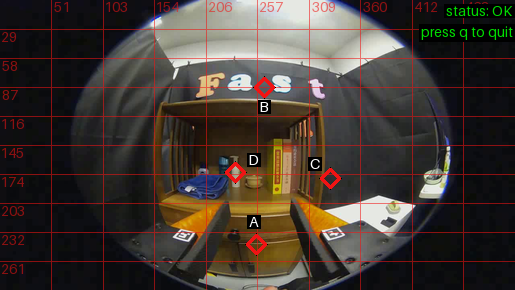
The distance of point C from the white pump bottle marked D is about 966 mm.
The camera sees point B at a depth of 1155 mm.
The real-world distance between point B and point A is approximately 1356 mm.
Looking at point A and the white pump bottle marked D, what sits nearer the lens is point A.
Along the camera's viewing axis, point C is 1156 mm out.
